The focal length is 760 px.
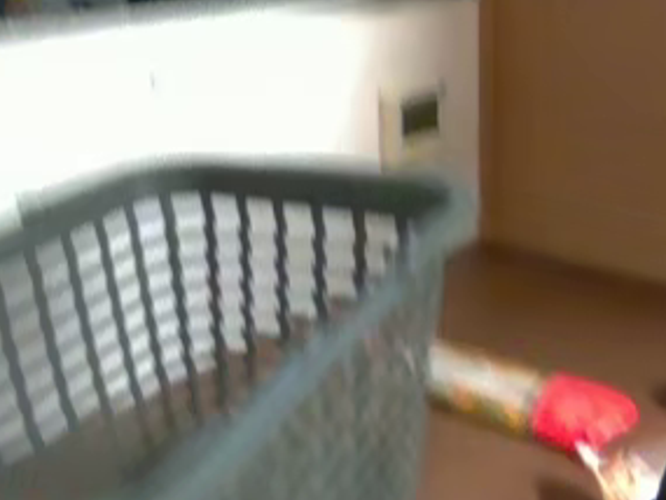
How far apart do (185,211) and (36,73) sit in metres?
0.181

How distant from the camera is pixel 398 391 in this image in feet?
1.407

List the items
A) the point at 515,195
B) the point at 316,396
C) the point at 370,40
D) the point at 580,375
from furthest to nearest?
the point at 515,195
the point at 370,40
the point at 580,375
the point at 316,396

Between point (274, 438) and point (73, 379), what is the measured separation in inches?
13.20

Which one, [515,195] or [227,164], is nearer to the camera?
[227,164]

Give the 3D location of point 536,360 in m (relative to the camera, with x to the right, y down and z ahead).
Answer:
(0.229, 0.126, 0.888)

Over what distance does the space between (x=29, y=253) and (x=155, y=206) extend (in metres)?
0.134

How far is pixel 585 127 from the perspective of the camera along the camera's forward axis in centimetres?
106.0

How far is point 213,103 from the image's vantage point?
0.792 metres

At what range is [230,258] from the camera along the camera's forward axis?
0.663 m

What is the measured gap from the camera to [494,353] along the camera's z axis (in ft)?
2.982

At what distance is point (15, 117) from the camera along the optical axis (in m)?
0.643

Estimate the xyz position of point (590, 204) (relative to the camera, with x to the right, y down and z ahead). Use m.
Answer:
(0.357, -0.064, 1.094)

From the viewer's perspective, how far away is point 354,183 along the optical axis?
0.587 m

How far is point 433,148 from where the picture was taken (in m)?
1.074

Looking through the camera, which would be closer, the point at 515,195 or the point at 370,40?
the point at 370,40

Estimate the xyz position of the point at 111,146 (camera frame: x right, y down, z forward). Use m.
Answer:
(-0.215, -0.100, 0.717)

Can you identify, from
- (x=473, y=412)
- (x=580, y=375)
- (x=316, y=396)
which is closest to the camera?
(x=316, y=396)

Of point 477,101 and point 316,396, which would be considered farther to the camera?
point 477,101

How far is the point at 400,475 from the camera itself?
1.576ft

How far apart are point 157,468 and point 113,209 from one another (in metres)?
0.235

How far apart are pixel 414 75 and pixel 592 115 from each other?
24.9cm

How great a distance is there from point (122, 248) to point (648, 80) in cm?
71.0
